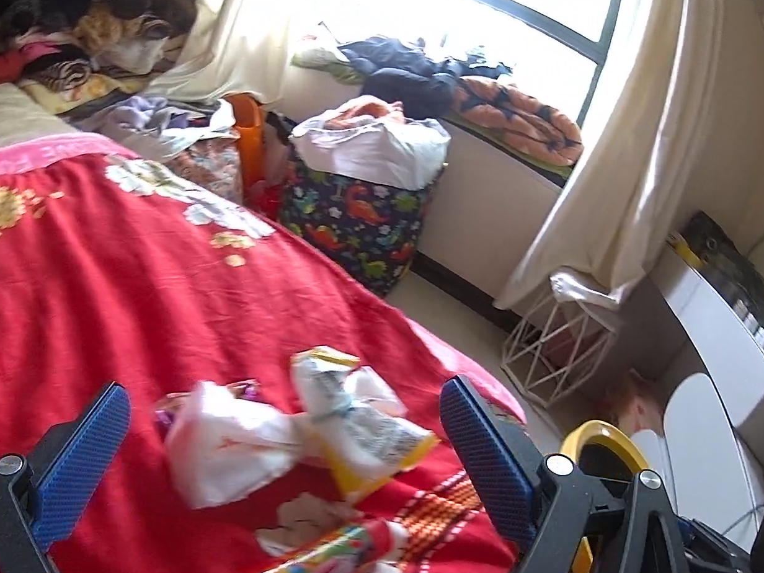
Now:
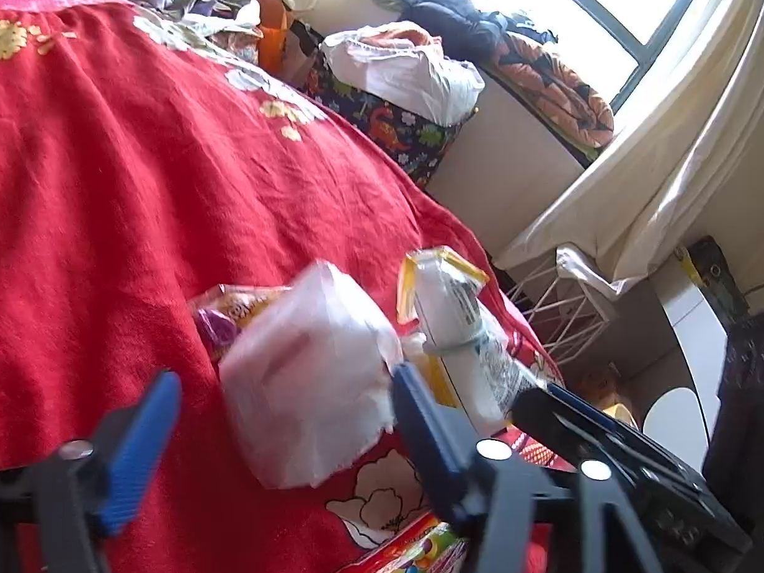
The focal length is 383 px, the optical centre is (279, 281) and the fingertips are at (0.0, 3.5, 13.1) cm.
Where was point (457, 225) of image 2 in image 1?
[382, 306]
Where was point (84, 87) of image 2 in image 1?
[72, 251]
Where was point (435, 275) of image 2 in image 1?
[303, 370]
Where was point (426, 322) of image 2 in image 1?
[305, 402]
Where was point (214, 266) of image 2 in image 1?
[170, 380]
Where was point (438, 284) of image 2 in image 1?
[305, 376]
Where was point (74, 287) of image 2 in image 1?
[82, 401]
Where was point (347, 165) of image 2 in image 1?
[283, 277]
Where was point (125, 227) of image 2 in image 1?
[108, 362]
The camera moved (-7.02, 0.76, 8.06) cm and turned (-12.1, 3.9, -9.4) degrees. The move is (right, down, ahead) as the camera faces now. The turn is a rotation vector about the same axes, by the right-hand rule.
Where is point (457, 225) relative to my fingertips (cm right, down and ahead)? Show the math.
Match in image 1: (382, 306)
Lens distortion: too large to triangulate
Depth ≈ 29.0 cm
Right of the camera ≈ 14.8 cm
Down from the camera ≈ -4.7 cm
Offset = (right, down, depth) - fingertips = (14.8, -4.7, 29.0) - (0.0, 3.5, 13.1) = (14.8, -8.2, 15.9) cm
Would closing now pinch that exact spot? no
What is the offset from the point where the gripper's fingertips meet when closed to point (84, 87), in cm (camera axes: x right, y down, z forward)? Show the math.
Match in image 1: (72, 251)
Lens distortion: too large to triangulate
Depth ≈ 21.4 cm
Right of the camera ≈ -13.5 cm
Down from the camera ≈ -13.4 cm
Offset = (right, down, depth) - fingertips = (-13.5, -13.4, 21.4) - (0.0, 3.5, 13.1) = (-13.5, -16.9, 8.3) cm
Would closing now pinch that exact spot? no
